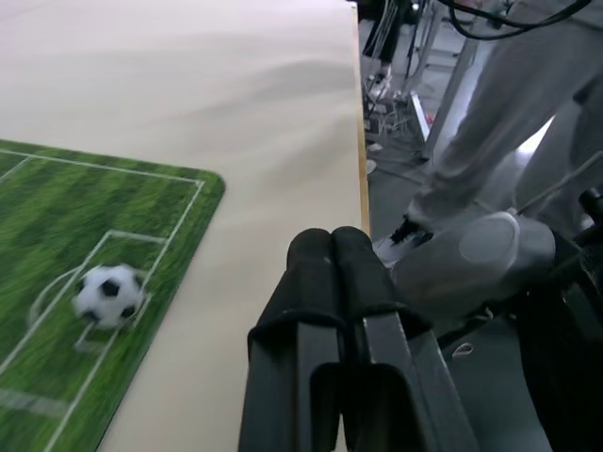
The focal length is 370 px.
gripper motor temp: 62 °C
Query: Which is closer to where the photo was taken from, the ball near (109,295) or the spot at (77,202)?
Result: ball near (109,295)
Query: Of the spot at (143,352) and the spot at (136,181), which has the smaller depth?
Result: spot at (143,352)
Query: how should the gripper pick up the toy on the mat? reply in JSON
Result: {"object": "small soccer ball", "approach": "from above, fingers open on either side", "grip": "gentle, centered on the ball", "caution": "it may roll if nudged"}
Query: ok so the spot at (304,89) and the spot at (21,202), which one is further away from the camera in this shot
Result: spot at (304,89)
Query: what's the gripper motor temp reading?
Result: The gripper motor reads 62 °C.
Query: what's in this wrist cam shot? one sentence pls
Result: A black gripper over a pale tabletop with a small black and white soccer ball on a green pitch-patterned mat, and a person's legs and some cables in the background.
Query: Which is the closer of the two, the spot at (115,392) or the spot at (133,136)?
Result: spot at (115,392)
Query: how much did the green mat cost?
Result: Can't tell the price from a photo.
